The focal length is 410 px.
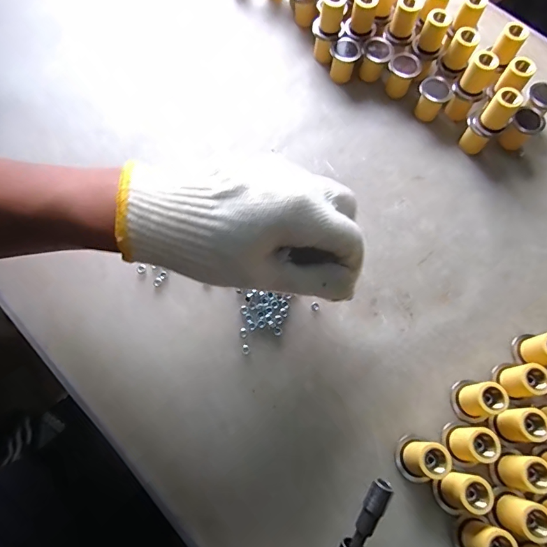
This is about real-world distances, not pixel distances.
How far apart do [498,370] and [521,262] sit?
0.102 m

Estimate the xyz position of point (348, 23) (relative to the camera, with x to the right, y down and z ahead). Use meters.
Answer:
(0.075, -0.250, 0.408)

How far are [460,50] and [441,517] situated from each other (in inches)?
15.25

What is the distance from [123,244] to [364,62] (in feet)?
1.081

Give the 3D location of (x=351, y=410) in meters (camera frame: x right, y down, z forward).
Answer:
(0.057, 0.100, 0.298)

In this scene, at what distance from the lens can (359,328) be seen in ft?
1.068

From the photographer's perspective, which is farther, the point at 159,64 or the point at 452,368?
the point at 159,64

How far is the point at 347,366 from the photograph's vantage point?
31.2cm

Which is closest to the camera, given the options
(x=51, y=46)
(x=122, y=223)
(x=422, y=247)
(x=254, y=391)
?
(x=122, y=223)

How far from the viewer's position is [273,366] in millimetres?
307

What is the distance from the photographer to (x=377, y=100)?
418 mm

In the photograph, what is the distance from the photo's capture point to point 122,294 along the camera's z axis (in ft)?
1.062

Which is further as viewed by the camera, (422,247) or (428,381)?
(422,247)

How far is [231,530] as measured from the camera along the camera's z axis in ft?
0.873

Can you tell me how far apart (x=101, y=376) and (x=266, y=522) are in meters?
0.157

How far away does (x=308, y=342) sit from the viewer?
31.6 cm

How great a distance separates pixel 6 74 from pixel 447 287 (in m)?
0.470

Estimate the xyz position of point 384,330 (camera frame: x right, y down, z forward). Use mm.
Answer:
(89, 46, 327)

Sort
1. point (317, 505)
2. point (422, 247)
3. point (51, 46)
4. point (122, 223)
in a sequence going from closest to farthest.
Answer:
point (122, 223) < point (317, 505) < point (422, 247) < point (51, 46)

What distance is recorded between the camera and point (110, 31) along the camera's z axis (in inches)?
17.86

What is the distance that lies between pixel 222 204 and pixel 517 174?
1.038ft

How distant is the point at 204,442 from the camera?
0.291 meters

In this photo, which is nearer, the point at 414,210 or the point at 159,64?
the point at 414,210
